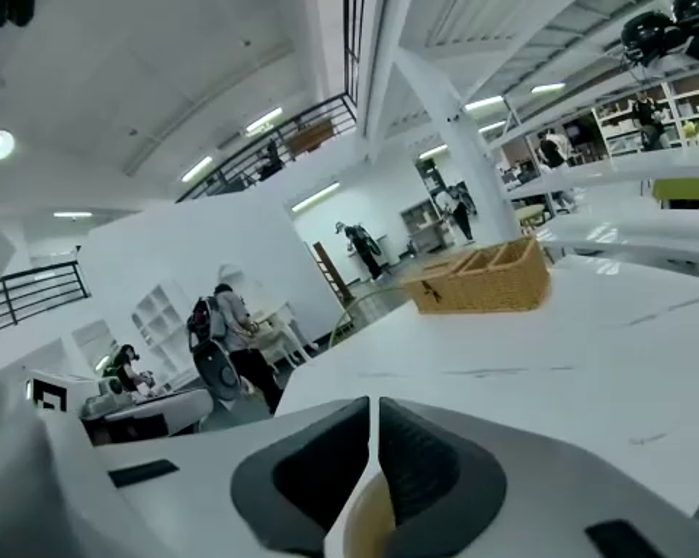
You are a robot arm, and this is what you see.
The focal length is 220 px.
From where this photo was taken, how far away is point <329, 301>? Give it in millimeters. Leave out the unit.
2808
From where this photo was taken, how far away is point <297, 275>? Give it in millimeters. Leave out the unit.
2771
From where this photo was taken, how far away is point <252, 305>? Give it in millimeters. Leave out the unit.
2762
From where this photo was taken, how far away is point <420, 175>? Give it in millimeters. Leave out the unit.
4966
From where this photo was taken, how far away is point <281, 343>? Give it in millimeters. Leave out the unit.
2526
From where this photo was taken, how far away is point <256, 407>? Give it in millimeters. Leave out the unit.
2218
